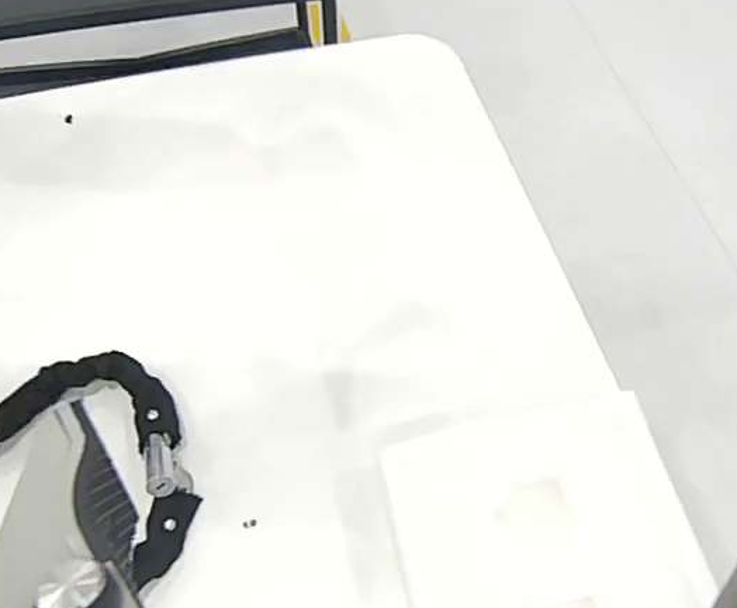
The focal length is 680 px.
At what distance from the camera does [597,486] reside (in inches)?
18.00

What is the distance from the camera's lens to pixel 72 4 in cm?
107.6

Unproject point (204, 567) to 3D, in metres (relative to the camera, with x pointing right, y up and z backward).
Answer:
(-0.116, -0.184, -0.467)

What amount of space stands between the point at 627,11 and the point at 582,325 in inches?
64.01

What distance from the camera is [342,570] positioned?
0.463 m

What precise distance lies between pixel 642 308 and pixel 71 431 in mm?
1345

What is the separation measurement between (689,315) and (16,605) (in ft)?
4.601

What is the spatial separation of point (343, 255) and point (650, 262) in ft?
3.277

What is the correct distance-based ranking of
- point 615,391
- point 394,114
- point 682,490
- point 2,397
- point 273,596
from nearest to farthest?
point 273,596 < point 615,391 < point 2,397 < point 394,114 < point 682,490

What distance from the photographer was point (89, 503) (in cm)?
10.7

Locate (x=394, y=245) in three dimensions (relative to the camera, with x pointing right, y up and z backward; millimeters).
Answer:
(20, 49, -603)

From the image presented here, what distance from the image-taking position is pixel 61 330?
56.4 centimetres

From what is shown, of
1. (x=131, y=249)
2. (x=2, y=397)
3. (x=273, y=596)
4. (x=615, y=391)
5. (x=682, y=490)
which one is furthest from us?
(x=682, y=490)

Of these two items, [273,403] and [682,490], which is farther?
[682,490]

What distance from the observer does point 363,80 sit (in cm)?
70.4

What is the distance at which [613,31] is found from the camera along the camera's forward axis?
1.800 meters

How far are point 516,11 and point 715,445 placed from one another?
4.163 feet

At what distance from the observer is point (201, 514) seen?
19.15 inches

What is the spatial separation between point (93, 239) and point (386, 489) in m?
0.330

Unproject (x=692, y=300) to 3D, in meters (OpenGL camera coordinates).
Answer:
(0.662, 0.008, -1.329)

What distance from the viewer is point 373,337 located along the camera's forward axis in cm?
55.7

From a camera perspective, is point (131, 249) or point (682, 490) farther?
point (682, 490)

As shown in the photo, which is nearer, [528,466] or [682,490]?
[528,466]
